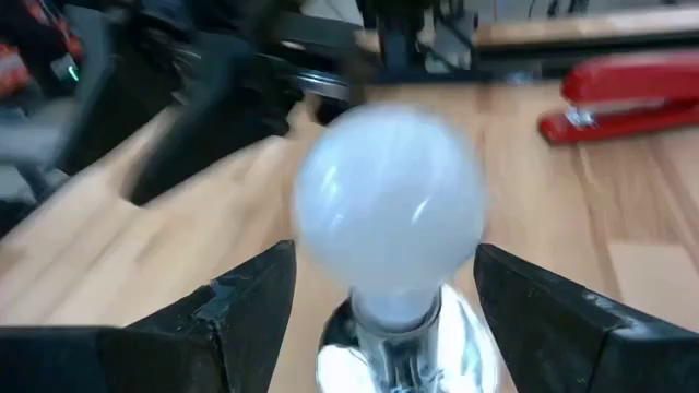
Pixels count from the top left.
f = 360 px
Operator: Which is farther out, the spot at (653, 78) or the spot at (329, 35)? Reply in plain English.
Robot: Checking the spot at (653, 78) against the spot at (329, 35), the farther from the camera turns out to be the spot at (653, 78).
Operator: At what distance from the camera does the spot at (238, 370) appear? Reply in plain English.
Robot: The depth at the spot at (238, 370) is 6.7 cm.
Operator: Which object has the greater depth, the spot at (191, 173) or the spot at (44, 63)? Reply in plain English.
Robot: From the camera's viewpoint, the farther of the spot at (191, 173) and the spot at (44, 63) is the spot at (44, 63).
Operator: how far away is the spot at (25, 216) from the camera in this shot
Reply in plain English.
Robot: The camera sees the spot at (25, 216) at a depth of 38.1 cm.
